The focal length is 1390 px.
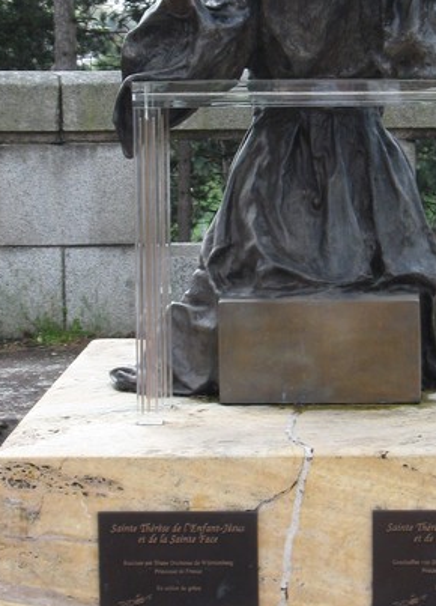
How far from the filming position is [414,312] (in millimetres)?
3848

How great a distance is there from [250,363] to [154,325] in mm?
298

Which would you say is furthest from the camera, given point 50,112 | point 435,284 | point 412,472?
point 50,112

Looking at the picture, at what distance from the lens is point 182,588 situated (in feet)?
11.6

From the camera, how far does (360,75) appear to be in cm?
411

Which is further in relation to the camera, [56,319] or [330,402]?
[56,319]

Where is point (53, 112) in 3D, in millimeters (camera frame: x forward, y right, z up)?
(7157, -849, 983)

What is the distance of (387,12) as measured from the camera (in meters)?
3.99

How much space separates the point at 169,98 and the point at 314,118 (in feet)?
2.11

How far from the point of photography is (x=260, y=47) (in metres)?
4.16

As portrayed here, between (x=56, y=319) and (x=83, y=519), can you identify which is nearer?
(x=83, y=519)

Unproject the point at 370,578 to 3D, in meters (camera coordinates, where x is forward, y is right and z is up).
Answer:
(3.48, 0.38, -0.68)

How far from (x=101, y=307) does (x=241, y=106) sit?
3.68m

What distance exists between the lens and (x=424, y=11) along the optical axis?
12.7 ft

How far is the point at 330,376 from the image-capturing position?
12.9 feet

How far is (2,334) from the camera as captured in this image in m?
7.43

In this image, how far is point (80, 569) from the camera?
3.55 m

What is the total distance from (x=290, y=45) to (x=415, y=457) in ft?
4.36

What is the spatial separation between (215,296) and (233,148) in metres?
8.33

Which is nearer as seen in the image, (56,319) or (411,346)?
(411,346)

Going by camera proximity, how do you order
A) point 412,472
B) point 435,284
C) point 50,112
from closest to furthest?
point 412,472 < point 435,284 < point 50,112

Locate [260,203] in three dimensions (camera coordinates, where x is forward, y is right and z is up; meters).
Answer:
(4.13, 0.13, 0.29)

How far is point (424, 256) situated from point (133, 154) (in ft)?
2.96
